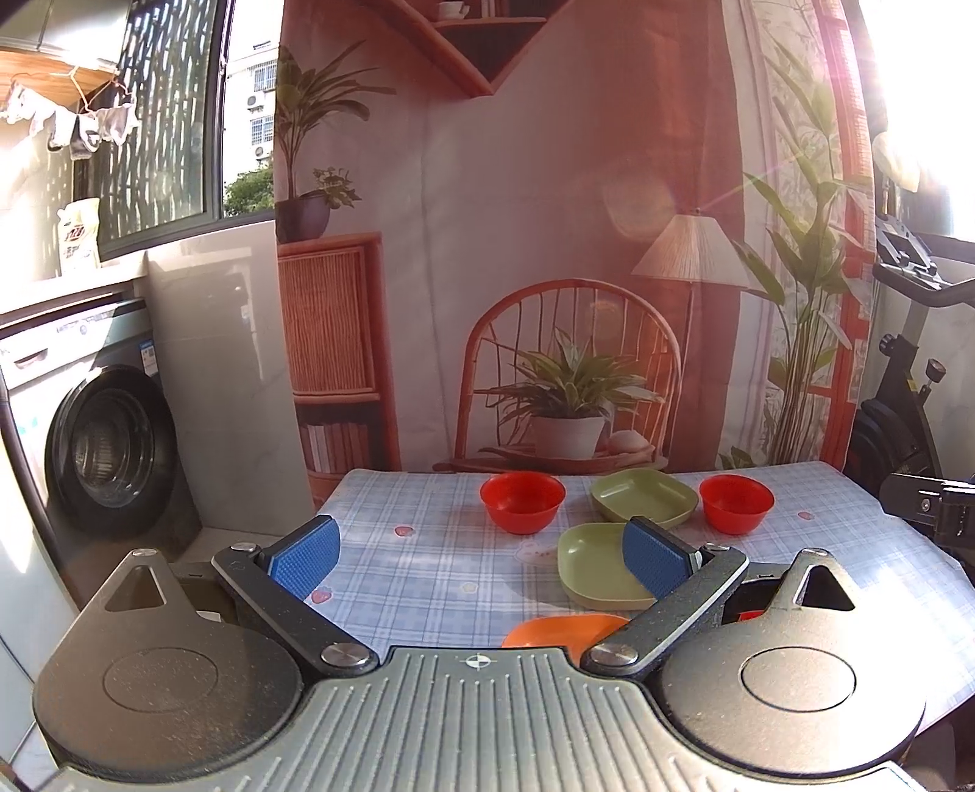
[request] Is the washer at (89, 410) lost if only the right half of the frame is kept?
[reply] yes
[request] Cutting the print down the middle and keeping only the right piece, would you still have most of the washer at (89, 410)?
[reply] no
